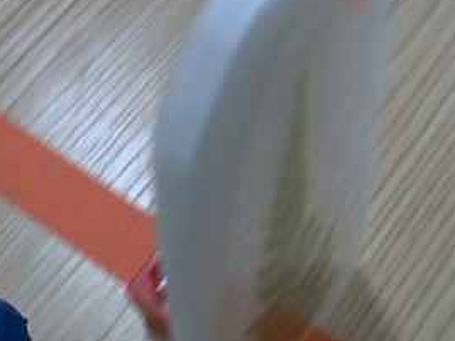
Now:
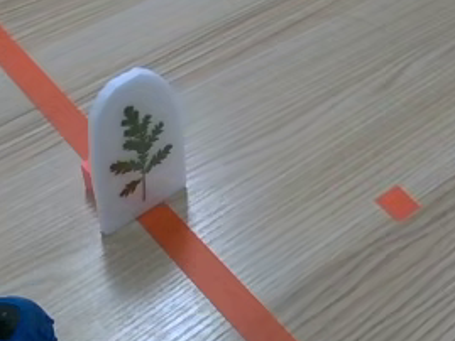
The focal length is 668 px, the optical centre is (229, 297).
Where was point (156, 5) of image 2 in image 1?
out of view
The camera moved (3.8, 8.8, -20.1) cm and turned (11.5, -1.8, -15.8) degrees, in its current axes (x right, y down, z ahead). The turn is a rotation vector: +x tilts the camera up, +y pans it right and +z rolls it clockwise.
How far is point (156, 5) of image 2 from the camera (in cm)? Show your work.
Match in image 1: out of view, so can't triangulate
Depth by eye ~ 47.7 cm
